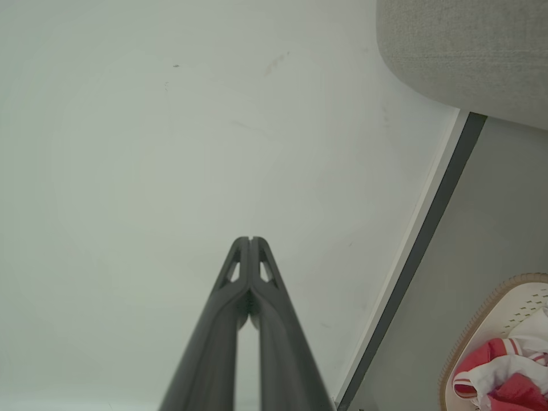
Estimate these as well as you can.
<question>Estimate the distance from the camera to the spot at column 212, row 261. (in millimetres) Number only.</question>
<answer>642</answer>
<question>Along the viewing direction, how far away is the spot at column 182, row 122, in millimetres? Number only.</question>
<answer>506</answer>
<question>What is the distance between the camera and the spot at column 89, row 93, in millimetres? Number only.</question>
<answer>462</answer>
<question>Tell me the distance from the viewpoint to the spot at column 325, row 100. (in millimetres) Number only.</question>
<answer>527</answer>
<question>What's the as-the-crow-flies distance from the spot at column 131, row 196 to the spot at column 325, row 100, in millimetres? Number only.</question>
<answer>423</answer>
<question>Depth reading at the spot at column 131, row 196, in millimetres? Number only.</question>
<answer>549</answer>
